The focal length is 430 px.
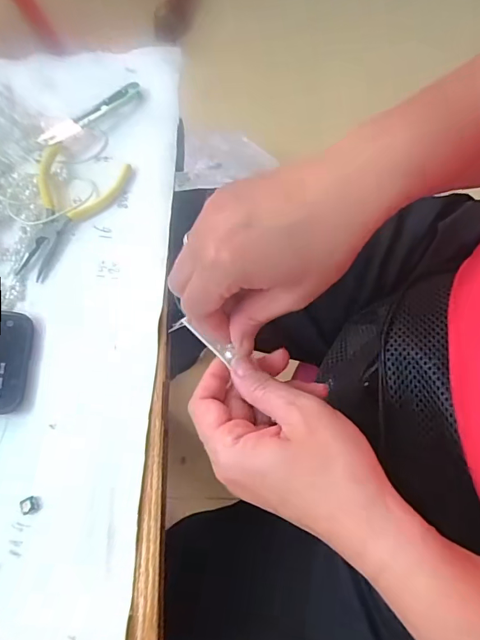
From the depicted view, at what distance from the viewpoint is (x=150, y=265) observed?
1.140 feet

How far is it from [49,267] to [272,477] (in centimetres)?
25.1

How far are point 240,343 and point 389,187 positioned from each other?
0.117 m

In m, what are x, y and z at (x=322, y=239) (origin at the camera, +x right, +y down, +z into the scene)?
(0.041, -0.040, 0.213)

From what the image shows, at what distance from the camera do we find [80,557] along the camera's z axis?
276 mm

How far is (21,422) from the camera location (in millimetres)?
309

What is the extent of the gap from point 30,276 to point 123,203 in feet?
0.318

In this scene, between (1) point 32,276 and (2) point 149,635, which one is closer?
(2) point 149,635

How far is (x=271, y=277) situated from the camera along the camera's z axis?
213mm

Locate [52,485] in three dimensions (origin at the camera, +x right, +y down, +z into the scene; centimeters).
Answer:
(-12.8, 11.3, 29.4)

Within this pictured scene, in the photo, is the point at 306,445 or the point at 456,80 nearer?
the point at 306,445

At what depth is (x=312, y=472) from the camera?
198 mm

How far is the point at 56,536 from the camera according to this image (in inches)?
11.14

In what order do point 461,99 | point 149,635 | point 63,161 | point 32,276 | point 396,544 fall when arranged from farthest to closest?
1. point 63,161
2. point 32,276
3. point 149,635
4. point 461,99
5. point 396,544

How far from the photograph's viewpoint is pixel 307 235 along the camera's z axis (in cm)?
21.1

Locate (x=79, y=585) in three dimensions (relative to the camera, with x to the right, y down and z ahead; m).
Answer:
(-0.101, 0.167, 0.270)

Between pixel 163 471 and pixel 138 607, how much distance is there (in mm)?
79

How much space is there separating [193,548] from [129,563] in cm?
17.9

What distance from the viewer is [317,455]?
0.663 ft

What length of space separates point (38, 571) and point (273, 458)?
0.611 feet

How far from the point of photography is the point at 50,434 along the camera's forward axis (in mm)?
306

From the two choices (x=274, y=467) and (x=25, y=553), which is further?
(x=25, y=553)

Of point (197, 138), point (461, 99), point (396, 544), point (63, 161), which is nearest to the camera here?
point (396, 544)
